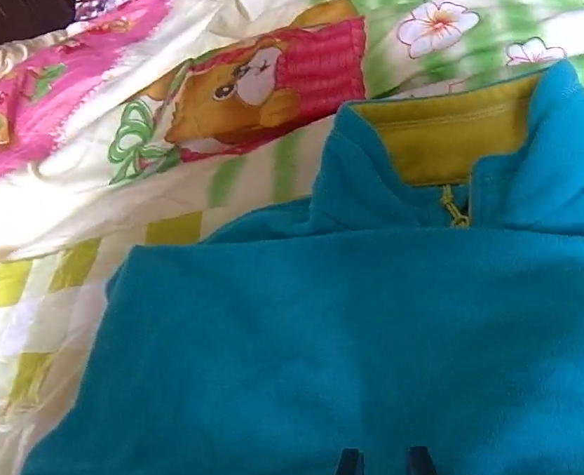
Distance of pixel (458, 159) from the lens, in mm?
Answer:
~276 mm
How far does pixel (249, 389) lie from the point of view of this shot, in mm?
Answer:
~226 mm
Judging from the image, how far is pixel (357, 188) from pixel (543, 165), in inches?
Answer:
~3.7 in
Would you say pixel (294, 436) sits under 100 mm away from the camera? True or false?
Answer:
false
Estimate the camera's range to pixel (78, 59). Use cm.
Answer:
~85.0 cm
